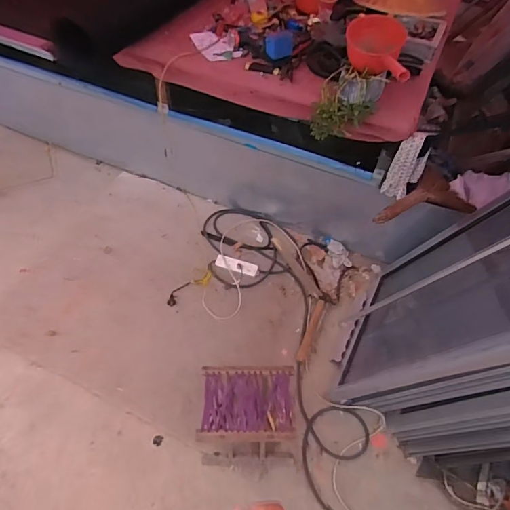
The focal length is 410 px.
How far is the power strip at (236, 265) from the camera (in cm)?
180.9
